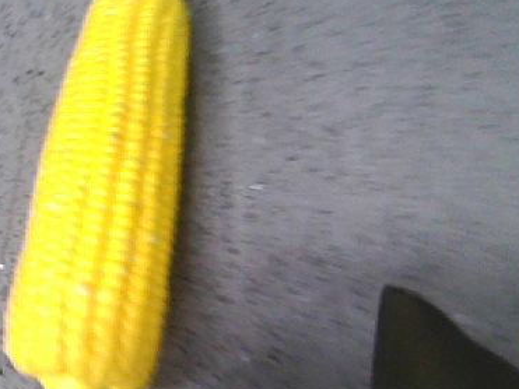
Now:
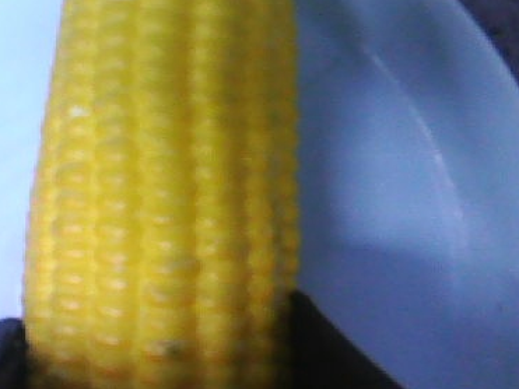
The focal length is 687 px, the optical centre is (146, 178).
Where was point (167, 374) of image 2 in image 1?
moved
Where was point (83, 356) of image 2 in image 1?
moved
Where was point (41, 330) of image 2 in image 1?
moved
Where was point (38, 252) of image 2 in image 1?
moved
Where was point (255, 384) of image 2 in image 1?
on the gripper
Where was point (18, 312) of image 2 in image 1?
out of view
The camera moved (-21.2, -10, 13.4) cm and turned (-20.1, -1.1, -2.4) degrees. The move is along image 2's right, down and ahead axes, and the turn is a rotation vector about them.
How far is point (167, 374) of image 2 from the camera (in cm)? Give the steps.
Match in image 1: it moved, so can't triangulate
Estimated depth ~ 9.2 cm
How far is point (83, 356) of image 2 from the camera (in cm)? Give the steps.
Match in image 1: it moved, so can't triangulate
Estimated depth ~ 9.5 cm
